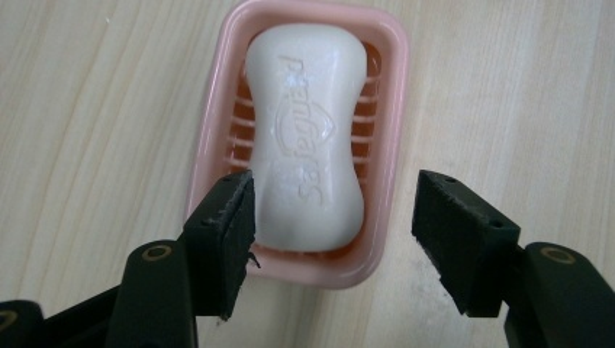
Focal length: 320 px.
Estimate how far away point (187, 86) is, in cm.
17.0
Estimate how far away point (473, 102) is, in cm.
16.4
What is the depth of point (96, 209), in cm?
16.6
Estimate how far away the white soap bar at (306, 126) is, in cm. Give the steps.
Physical span ≈ 8.8 cm
Endpoints: (306, 25), (306, 251)
Apparent span = 251 - 25 = 226 px
Depth = focal length * physical span / apparent span = 320 * 8.8 / 226 = 12.5 cm
